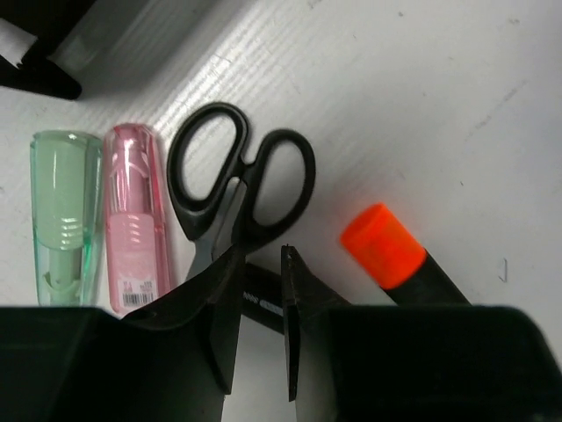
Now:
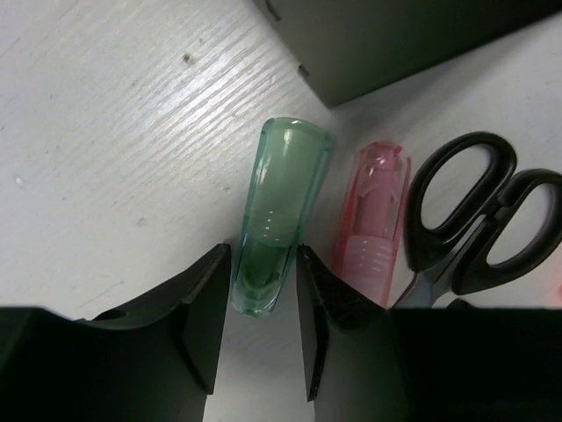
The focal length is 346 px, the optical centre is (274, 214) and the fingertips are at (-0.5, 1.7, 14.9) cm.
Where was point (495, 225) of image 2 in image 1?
[247, 185]
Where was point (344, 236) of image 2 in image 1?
[106, 218]
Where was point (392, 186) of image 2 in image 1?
[143, 163]
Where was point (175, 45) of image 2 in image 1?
out of view
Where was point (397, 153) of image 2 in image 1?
[138, 132]
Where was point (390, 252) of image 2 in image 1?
[153, 226]
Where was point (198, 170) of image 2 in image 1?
out of view
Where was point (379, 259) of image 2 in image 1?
[144, 234]
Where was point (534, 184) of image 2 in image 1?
[269, 142]
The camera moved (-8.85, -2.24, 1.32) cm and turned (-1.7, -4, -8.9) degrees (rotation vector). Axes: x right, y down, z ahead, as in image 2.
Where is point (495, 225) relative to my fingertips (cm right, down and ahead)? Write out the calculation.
Match in image 1: (247, 185)
Lens distortion: small
Corrected for the turn = (247, 185) rotated by (1.7, 4, 8.9) degrees = (277, 173)
Disparity in x = 277 - 495 = -218 px
Pixels from centre = 277 - 274 = 3 px
Depth = (focal length × move right - pixels from centre × move ahead) / disparity = (346 × (-8.85) - 3 × 1.32) / (-218) = (-3062.1 - 3.96) / (-218) = -3066.06 / (-218) = 14.1 cm
Right of the camera ≈ 9.2 cm
Down from the camera ≈ 0.5 cm
Offset = (right, down, depth) - fingertips = (9.2, 0.5, 14.1) - (-0.5, 1.7, 14.9) = (9.7, -1.2, -0.8) cm
Would the fingertips close on that exact spot? no
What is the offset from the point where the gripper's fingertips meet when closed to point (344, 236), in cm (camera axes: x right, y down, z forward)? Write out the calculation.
Match in image 1: (106, 218)
Lens distortion: small
Corrected for the turn = (106, 218) rotated by (1.7, 4, 8.9) degrees = (137, 184)
Disparity in x = 137 - 344 = -207 px
Pixels from centre = 137 - 274 = -137 px
Depth = (focal length × move right - pixels from centre × move ahead) / disparity = (346 × (-8.85) - (-137) × 1.32) / (-207) = (-3062.1 - (-180.84)) / (-207) = -2881.26 / (-207) = 13.9 cm
Right of the camera = (x - centre x) × depth / focal length = (344 - 274) × 13.9 / 346 = 2.8 cm
Down from the camera = (y - centre y) × depth / focal length = (236 - 214) × 13.9 / 346 = 0.9 cm
Offset = (right, down, depth) - fingertips = (2.8, 0.9, 13.9) - (-0.5, 1.7, 14.9) = (3.3, -0.8, -1.0) cm
Would the fingertips close on that exact spot? maybe
